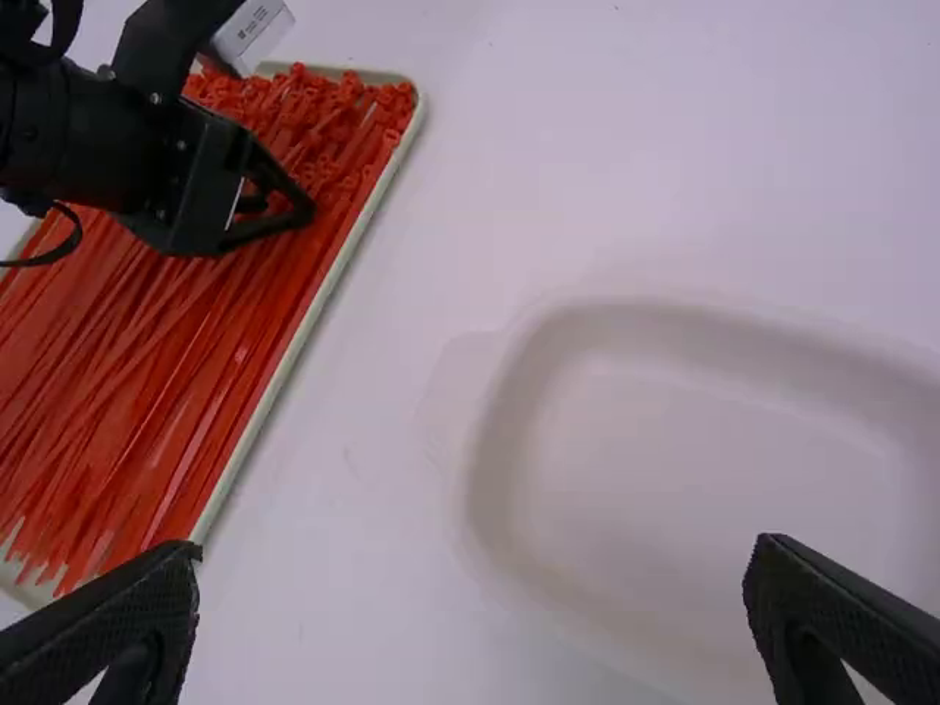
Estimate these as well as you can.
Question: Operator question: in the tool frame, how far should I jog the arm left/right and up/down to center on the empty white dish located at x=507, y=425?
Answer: You'd move 1.4 centimeters right and 6.7 centimeters down.

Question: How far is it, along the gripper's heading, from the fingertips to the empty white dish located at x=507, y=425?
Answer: 15.0 centimeters in the pointing direction.

